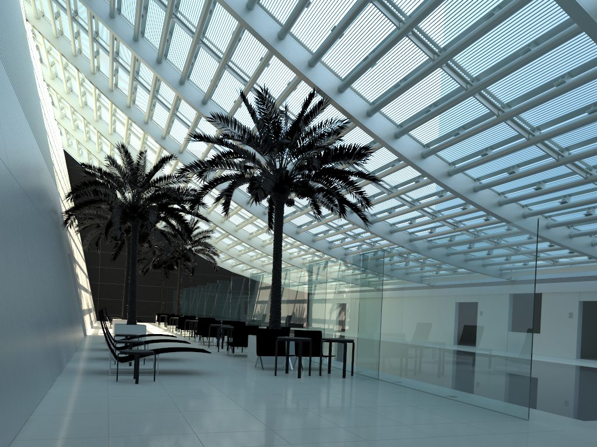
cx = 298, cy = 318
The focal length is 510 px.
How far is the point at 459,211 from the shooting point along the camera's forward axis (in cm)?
1649

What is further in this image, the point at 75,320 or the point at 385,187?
the point at 385,187

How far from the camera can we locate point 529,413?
7.29m

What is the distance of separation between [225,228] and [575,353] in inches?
776

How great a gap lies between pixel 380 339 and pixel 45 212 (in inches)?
340

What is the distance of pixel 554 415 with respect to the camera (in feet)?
23.9

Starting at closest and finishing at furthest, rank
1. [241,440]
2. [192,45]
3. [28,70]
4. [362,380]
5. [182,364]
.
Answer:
[241,440], [362,380], [182,364], [192,45], [28,70]

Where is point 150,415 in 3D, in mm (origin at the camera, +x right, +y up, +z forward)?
(-1715, -1134, 5874)

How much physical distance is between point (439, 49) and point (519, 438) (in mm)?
8538

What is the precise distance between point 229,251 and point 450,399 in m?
30.2

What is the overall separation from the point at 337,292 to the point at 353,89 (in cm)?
541

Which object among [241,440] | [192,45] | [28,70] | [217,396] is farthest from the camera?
[28,70]

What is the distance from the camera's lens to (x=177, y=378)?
9181mm

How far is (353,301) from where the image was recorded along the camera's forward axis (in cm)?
1148

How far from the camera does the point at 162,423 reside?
18.1 feet

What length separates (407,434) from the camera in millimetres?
5518

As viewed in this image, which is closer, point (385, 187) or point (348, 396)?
point (348, 396)

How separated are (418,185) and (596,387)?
7711mm

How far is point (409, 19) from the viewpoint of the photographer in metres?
9.88

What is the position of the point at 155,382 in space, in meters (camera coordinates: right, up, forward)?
(-2.39, -1.08, 8.49)

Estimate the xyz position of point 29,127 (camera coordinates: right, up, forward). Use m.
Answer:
(-6.64, 4.70, 12.55)

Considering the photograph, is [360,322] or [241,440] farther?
[360,322]

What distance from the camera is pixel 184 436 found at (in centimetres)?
498
